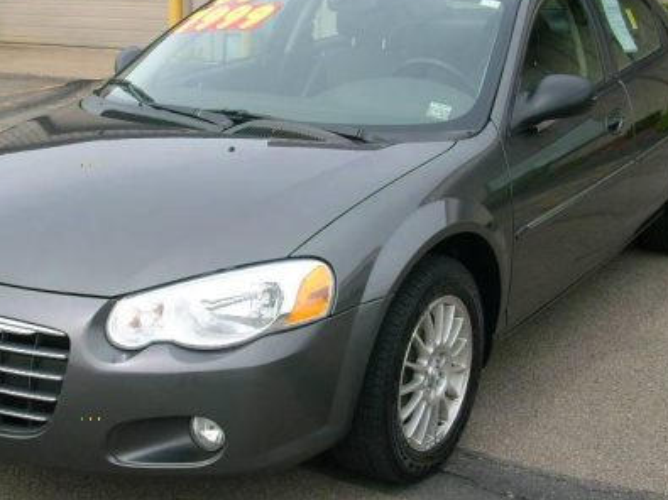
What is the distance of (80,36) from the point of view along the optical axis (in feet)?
50.8

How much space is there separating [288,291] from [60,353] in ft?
2.03

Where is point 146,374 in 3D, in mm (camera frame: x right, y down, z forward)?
(-480, 318, 3001)

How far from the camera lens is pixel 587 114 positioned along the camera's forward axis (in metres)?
4.61

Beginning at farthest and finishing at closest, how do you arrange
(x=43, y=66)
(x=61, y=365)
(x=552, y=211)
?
(x=43, y=66) → (x=552, y=211) → (x=61, y=365)

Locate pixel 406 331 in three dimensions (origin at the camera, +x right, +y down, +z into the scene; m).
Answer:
(0.21, 0.24, 3.41)

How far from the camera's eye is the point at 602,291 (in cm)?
562

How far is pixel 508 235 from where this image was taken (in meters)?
3.98

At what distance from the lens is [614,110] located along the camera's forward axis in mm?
4869

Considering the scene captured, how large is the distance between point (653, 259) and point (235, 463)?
11.9 feet

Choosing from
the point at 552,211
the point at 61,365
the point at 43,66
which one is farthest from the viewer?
the point at 43,66

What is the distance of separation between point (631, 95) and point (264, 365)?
2.67m

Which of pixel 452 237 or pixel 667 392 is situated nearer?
pixel 452 237

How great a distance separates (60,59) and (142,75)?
1020cm

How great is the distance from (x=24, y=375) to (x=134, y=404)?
323 millimetres

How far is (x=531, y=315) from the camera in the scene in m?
4.35

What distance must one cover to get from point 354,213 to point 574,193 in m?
1.37

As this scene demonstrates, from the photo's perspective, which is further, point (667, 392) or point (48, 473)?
point (667, 392)

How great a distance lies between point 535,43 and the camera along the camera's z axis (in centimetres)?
441

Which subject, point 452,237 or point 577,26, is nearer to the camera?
point 452,237

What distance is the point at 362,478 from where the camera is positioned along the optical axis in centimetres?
367

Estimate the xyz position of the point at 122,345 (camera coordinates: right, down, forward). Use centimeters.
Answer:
(-55, 25, 303)

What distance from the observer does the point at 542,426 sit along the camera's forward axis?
4.12m
